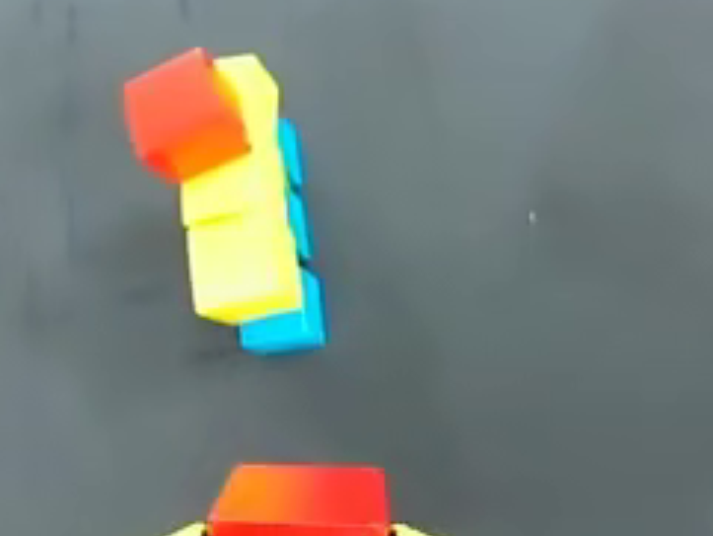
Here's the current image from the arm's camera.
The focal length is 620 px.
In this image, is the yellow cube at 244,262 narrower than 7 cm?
Yep
